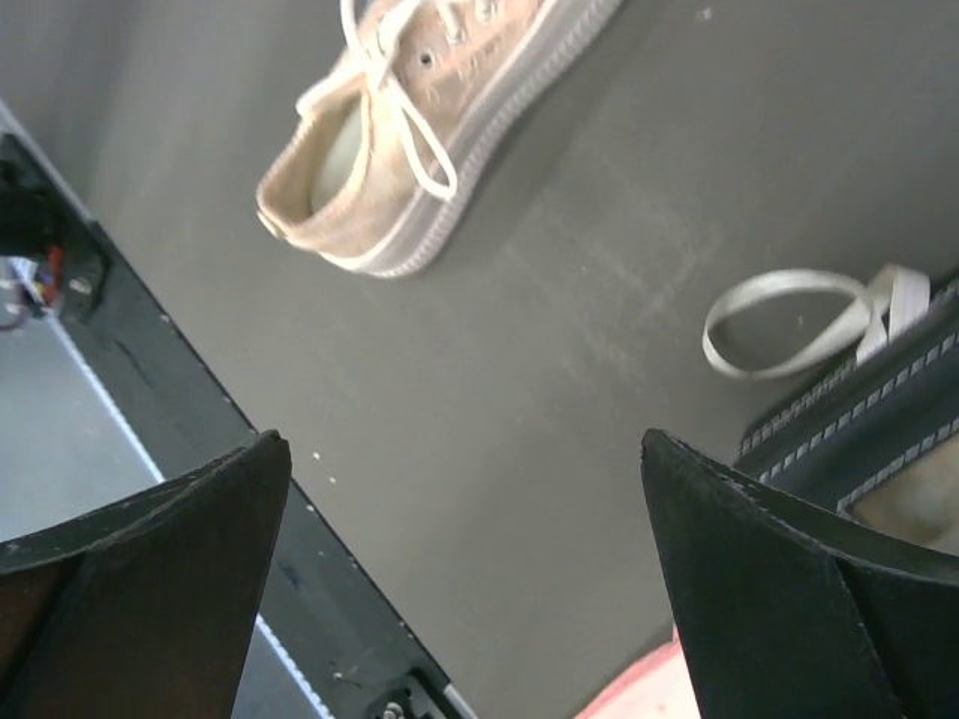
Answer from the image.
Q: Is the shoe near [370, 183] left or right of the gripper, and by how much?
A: 0.047 meters left, more or less.
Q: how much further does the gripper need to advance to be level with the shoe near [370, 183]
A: That'd be 0.162 meters.
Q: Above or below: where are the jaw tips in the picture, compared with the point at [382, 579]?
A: In the picture, the jaw tips are above the point at [382, 579].
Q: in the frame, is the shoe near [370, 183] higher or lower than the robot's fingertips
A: In the frame, the shoe near [370, 183] appears higher than the robot's fingertips.
